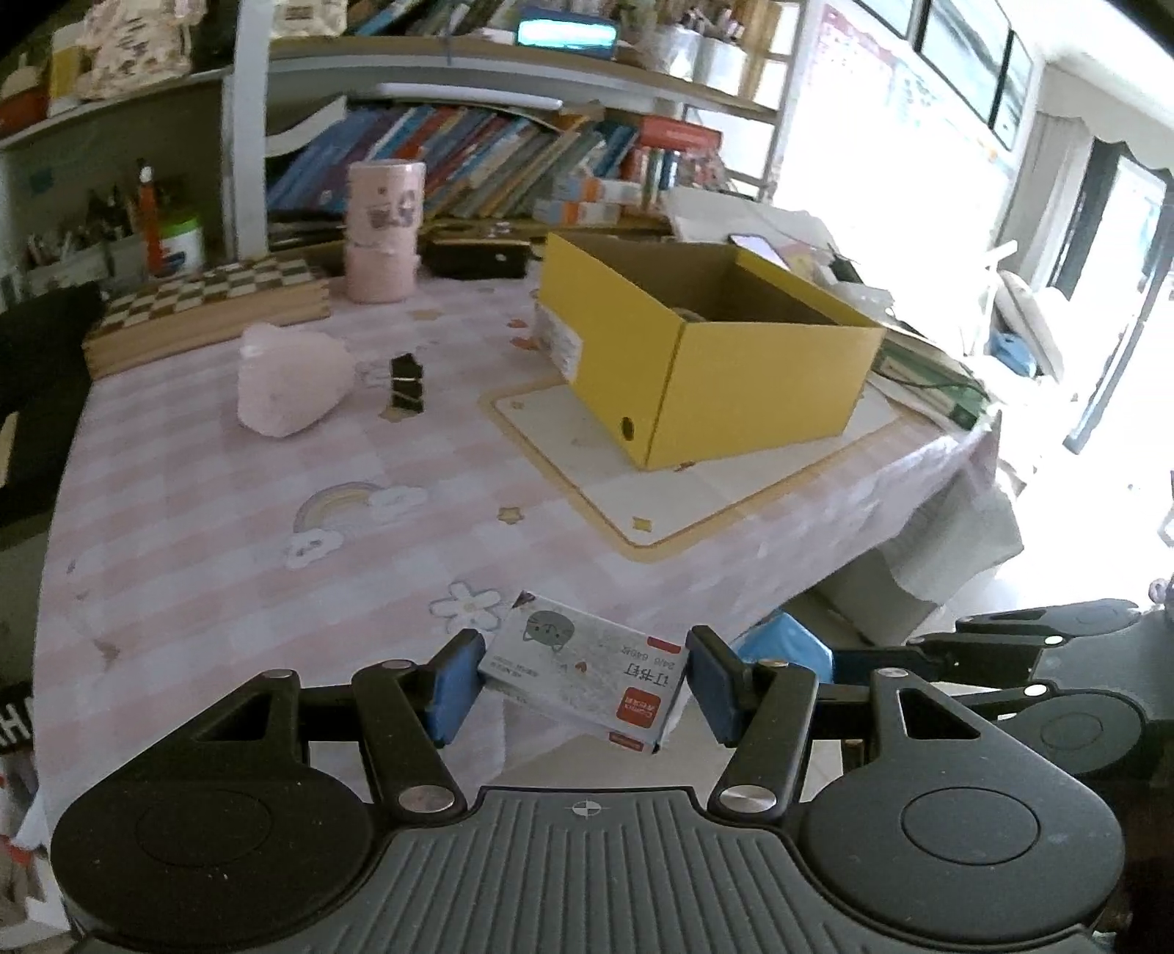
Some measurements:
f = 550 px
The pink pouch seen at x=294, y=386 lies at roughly 0.331 meters from the camera.
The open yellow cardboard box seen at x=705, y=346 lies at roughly 0.335 meters from the camera.
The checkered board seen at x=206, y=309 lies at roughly 0.424 meters from the camera.
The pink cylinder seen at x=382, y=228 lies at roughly 0.503 meters from the camera.
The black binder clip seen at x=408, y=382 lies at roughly 0.391 meters from the camera.
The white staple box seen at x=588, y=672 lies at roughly 0.139 meters from the camera.
